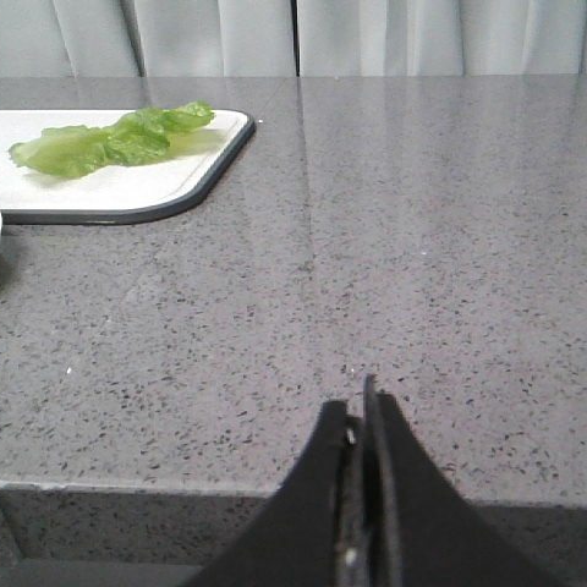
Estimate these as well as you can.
TCP lateral offset to the lettuce - 18.0 cm left
fingers-to-lettuce vertical offset, tool frame - 1.1 cm up
forward reach from the jaw tips to the lettuce - 36.1 cm
